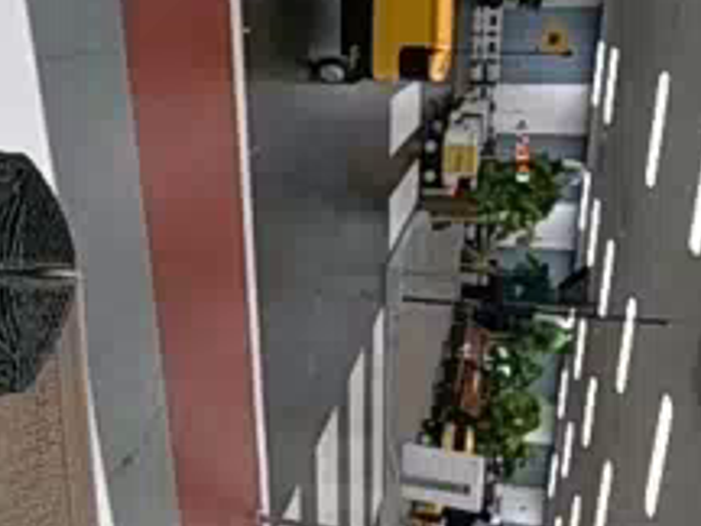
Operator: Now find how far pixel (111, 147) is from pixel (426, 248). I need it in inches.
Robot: 280.9 in.
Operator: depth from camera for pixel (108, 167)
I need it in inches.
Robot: 78.7 in.
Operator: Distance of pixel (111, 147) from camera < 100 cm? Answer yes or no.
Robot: No.
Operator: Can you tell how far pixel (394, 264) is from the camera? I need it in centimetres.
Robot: 693.8 cm.
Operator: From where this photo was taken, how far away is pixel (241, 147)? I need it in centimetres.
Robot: 302.0 cm.
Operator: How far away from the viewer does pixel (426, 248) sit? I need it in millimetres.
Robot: 8949 mm.
